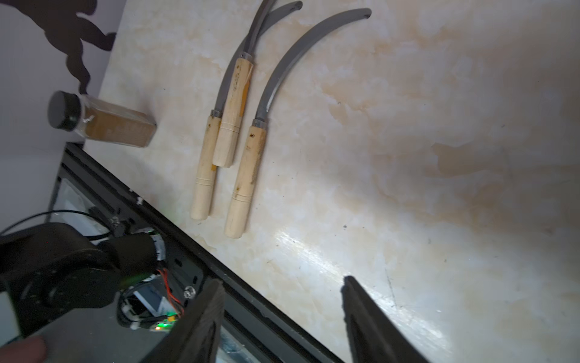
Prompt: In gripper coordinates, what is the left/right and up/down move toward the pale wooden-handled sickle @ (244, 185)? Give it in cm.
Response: 4.8 to the left, 2.9 down

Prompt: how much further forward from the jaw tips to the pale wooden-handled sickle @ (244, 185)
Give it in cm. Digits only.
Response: 14.8

